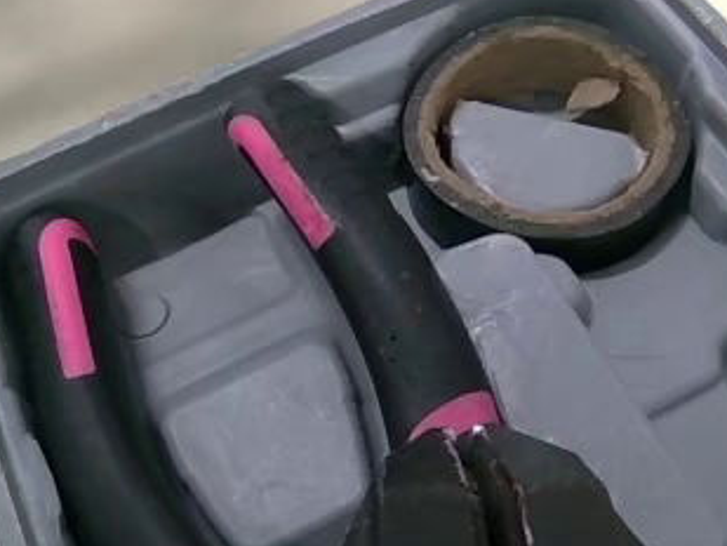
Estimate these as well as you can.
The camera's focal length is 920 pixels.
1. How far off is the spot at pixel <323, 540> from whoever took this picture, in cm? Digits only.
11.4
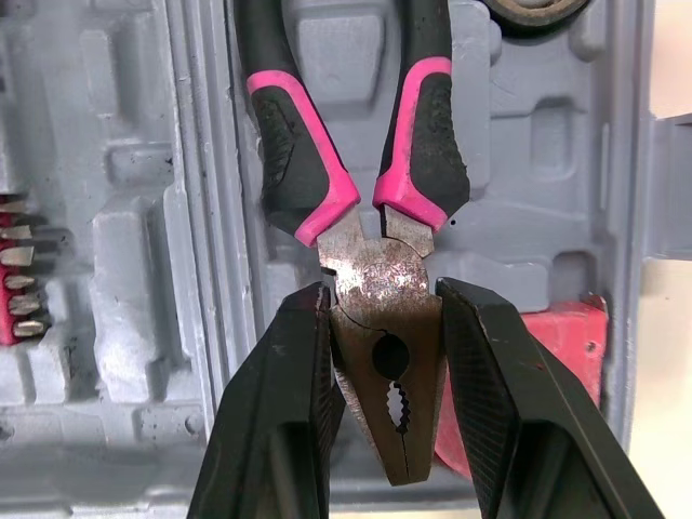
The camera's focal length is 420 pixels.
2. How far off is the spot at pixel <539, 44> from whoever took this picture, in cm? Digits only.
12.4
